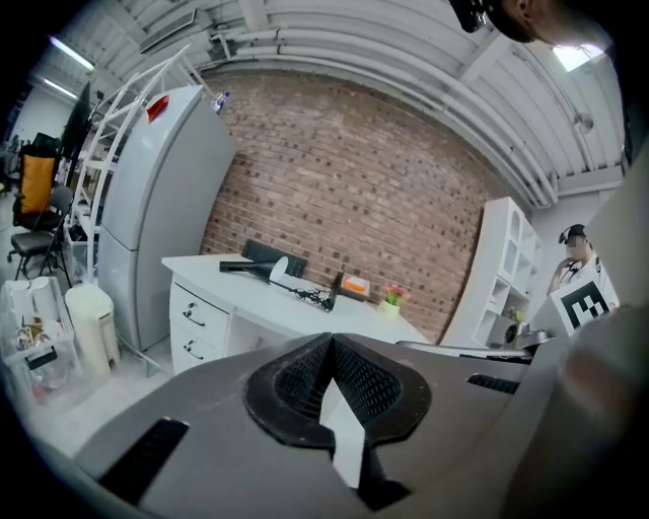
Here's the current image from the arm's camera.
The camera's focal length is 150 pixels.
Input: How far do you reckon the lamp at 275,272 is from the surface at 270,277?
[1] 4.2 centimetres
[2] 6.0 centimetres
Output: [2] 6.0 centimetres
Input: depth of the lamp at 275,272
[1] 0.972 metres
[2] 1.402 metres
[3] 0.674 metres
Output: [3] 0.674 metres
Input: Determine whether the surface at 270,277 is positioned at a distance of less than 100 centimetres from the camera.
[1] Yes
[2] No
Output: [1] Yes
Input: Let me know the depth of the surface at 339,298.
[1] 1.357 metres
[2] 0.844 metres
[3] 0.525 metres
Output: [2] 0.844 metres
